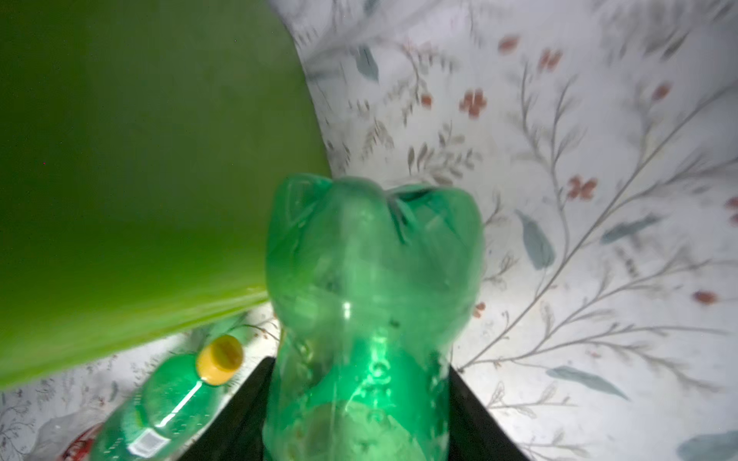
the spot at pixel (469,39) distance from viewpoint (cm): 18
the spot at pixel (647,267) distance from viewpoint (cm): 13
the spot at pixel (582,65) distance from viewpoint (cm): 15
the spot at pixel (179,345) distance from viewpoint (cm): 27
the spot at pixel (148,407) distance from viewpoint (cm): 19
